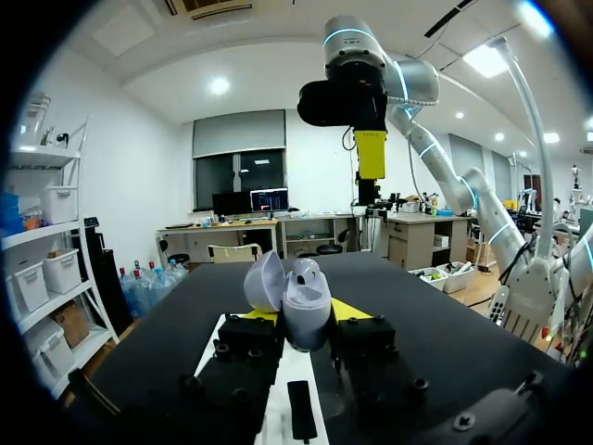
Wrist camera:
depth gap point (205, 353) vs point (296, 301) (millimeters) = 127
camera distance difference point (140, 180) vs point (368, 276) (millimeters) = 1214
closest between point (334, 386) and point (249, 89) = point (334, 386)
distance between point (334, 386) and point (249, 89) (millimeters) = 2817
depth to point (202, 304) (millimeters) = 375
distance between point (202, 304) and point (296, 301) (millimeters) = 391
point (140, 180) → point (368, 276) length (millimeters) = 2626
